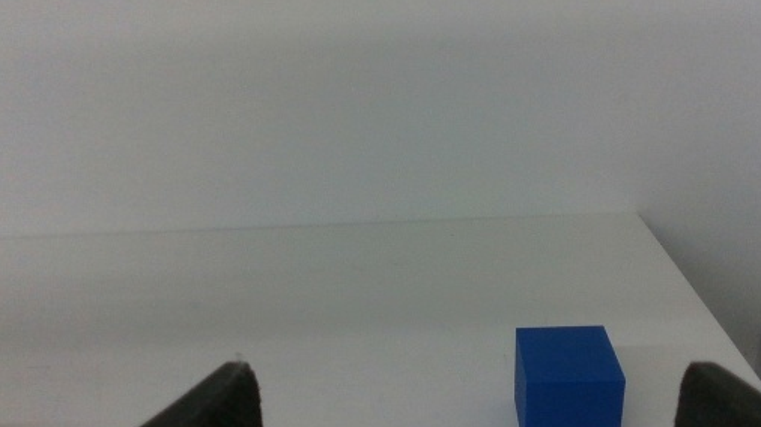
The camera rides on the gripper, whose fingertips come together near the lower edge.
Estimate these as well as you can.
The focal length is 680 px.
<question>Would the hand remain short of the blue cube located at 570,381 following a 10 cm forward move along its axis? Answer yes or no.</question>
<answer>Yes</answer>
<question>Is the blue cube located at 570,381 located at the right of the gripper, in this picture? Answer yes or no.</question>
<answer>Yes</answer>
